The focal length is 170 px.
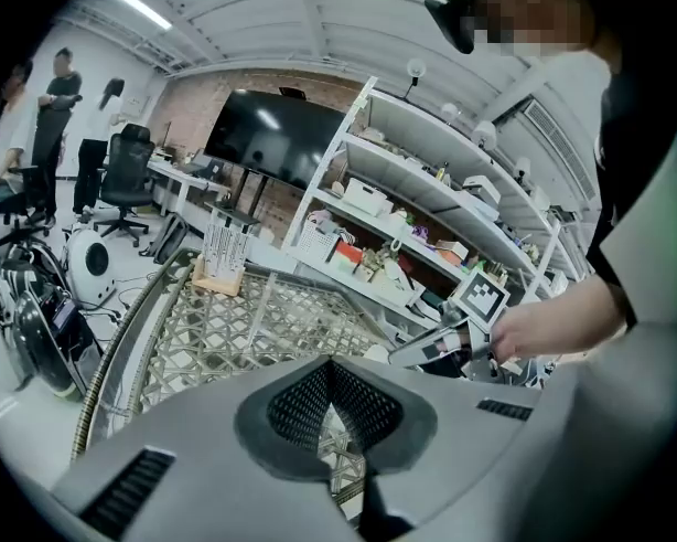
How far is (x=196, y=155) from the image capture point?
1.283 metres

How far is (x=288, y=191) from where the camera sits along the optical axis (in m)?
1.646

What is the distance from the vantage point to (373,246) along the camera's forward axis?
64.89 inches

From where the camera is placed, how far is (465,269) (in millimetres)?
1076

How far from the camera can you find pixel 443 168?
955 mm

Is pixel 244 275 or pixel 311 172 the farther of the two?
pixel 311 172

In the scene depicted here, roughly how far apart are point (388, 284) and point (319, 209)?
3.302ft

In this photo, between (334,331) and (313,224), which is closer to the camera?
(334,331)

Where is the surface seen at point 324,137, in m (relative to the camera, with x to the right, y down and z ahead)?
(-0.099, -1.016, 1.069)

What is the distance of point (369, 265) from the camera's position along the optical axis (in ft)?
4.035

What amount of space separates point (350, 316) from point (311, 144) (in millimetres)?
1271

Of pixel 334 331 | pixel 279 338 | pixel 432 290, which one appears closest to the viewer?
pixel 279 338

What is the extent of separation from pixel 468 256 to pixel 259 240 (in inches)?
92.11

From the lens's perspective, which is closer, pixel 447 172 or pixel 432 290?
pixel 447 172

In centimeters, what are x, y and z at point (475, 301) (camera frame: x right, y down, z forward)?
(18.2, 4.0, 18.3)

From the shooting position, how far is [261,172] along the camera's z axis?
116.1cm

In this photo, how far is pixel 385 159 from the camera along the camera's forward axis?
935mm

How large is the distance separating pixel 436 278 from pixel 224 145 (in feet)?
7.982

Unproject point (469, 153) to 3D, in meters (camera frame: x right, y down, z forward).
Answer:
(0.957, -0.858, 0.893)

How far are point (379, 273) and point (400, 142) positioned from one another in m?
1.248

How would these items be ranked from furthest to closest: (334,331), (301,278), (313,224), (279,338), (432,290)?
(432,290)
(313,224)
(301,278)
(334,331)
(279,338)

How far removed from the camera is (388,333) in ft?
3.603

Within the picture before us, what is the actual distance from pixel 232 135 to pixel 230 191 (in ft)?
2.283
